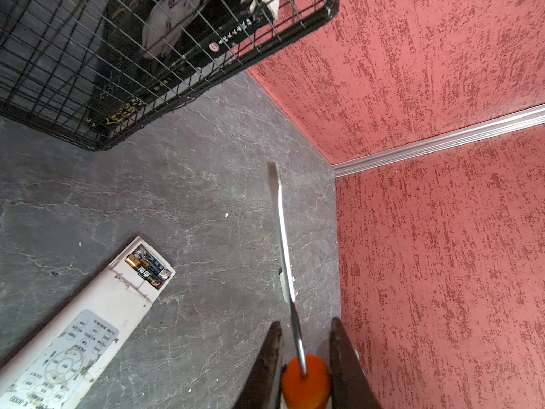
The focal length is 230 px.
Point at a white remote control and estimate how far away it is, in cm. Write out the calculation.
Pixel: (48, 376)
Opposite edges: (54, 317), (104, 368)
Apparent size = √((104 - 54)² + (368 - 317)²) = 71 px
Physical size ≈ 5.4 cm
Depth = focal length · physical size / apparent size = 230 · 5.4 / 71 = 17.5 cm
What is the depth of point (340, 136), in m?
0.706
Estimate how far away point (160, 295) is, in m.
0.255
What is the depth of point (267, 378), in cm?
6.6
